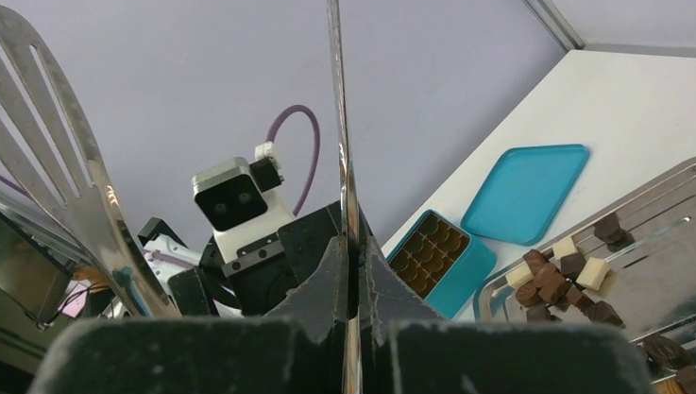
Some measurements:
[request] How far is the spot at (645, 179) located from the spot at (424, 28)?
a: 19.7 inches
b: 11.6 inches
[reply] a
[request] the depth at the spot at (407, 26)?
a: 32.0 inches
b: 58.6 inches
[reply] a
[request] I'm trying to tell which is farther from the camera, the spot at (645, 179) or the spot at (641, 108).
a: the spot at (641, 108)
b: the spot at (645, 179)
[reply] a
